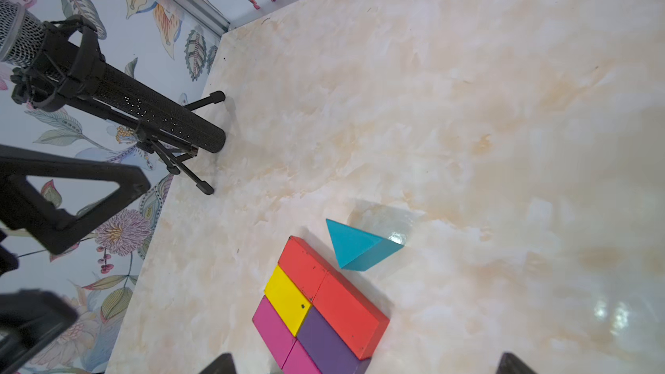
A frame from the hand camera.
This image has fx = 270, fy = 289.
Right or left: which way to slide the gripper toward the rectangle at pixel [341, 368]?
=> left
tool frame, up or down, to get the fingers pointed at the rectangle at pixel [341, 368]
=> down
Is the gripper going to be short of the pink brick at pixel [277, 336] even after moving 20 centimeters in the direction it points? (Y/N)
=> N
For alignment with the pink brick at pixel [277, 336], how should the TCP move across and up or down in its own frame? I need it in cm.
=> 7.8 to the left; 10.1 down
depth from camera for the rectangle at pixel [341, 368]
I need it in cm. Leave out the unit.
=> 18.9
